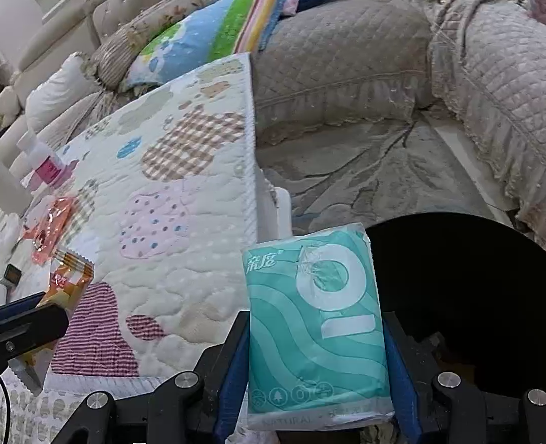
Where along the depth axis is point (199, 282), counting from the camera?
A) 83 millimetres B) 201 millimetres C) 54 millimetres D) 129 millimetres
B
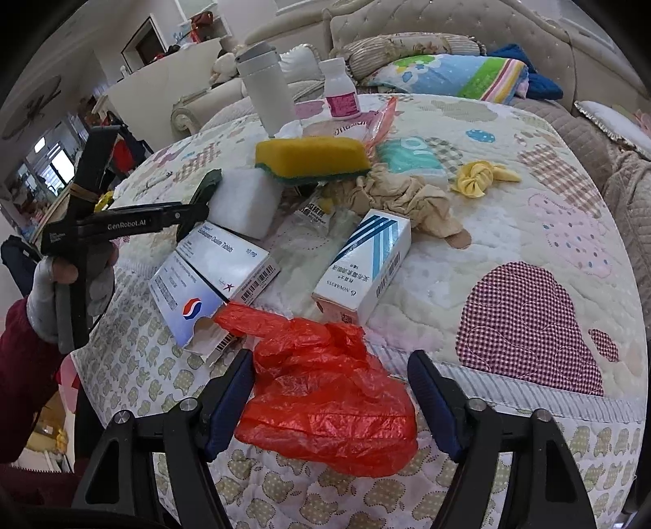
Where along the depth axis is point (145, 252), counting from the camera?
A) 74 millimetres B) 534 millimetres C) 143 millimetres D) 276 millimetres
D
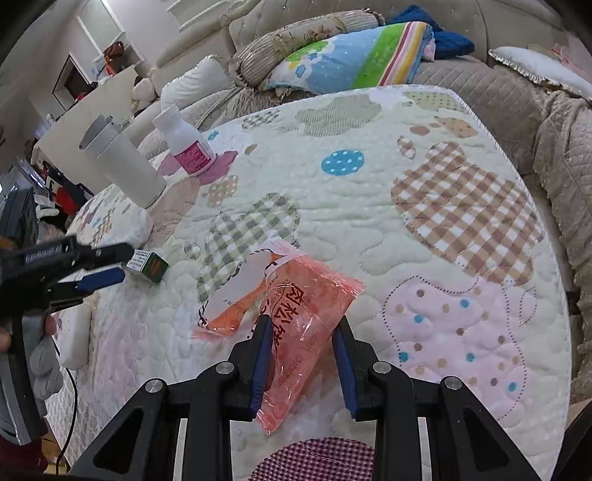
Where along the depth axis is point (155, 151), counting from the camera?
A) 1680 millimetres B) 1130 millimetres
B
